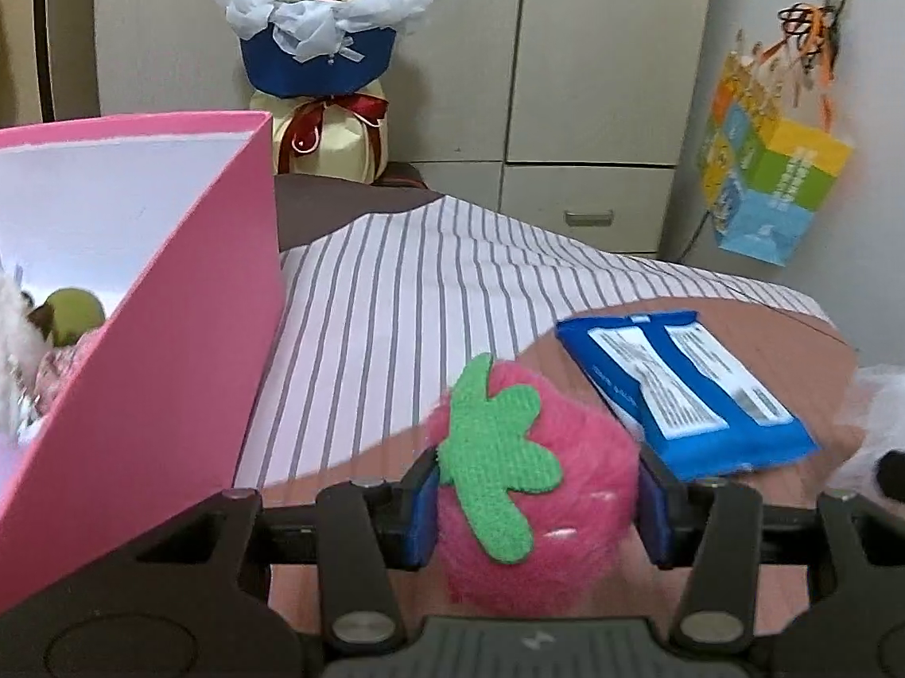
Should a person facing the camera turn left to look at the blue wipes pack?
yes
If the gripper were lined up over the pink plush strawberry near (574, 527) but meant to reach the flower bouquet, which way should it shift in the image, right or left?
left
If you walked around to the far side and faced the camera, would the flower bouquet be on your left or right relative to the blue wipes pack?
right
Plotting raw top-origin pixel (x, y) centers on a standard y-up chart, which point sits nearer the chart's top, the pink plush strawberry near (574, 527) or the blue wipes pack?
the pink plush strawberry
